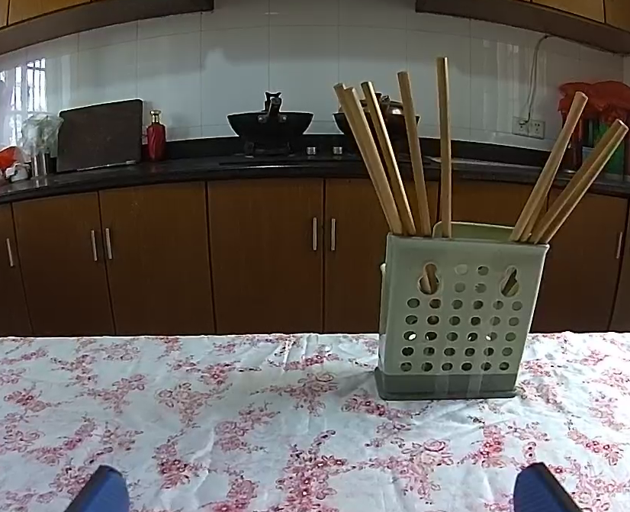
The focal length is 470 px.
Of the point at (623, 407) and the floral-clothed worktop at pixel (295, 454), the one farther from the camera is the point at (623, 407).
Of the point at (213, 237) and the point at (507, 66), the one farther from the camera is the point at (507, 66).
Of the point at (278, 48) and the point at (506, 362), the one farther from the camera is the point at (278, 48).
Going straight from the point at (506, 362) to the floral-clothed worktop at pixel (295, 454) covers 20 cm.
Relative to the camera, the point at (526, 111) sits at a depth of 202 cm.
